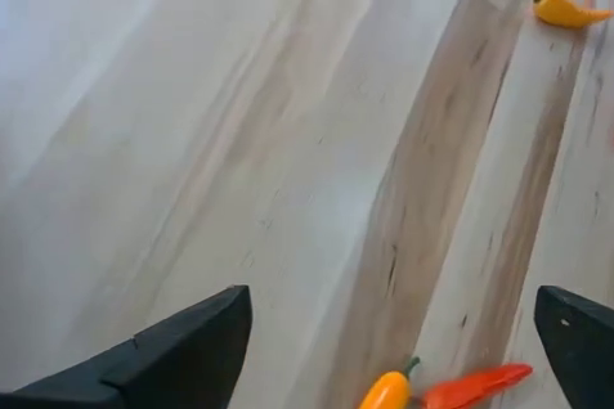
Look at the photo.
From the camera's view, if a tape measure were pulled out from the gripper to reach the red pepper at x=476, y=387, which way would it extend, right or left?
Answer: Right.
Is a right pan the correct fix for the red pepper at x=476, y=387 being off-centre?
Answer: Yes.
